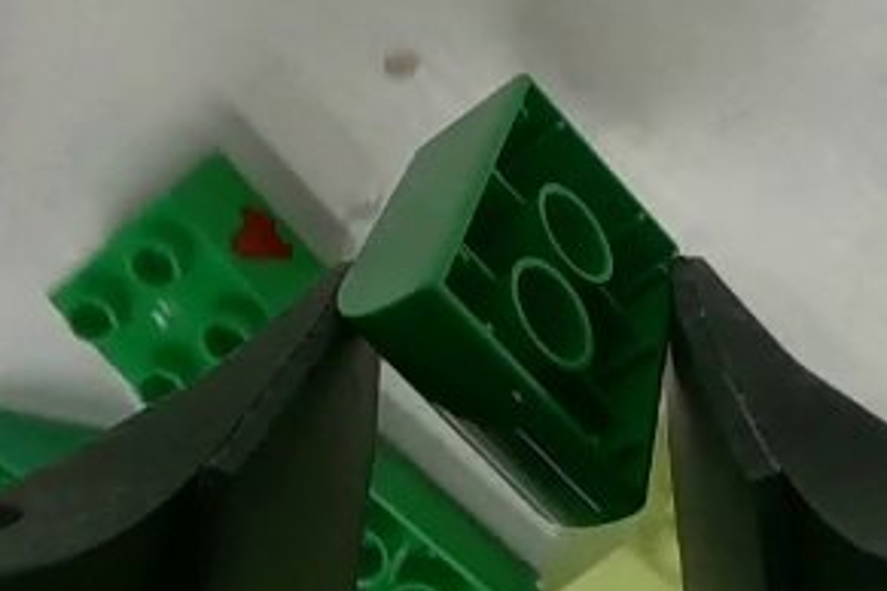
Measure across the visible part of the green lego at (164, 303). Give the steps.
Physical span ≈ 3.4 cm
Edges: (105, 356), (270, 211)
Span in pixels = sqrt((270 - 105)^2 + (356 - 211)^2) = 220 px
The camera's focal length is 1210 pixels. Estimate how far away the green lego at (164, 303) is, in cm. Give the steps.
Depth = focal length * physical span / span in pixels = 1210 * 3.4 / 220 = 18.7 cm
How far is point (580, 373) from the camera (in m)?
0.13
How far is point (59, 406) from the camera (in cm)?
22.5
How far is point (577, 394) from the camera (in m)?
0.13
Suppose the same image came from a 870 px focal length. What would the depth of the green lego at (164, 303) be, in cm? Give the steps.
Depth = focal length * physical span / span in pixels = 870 * 3.4 / 220 = 13.4 cm
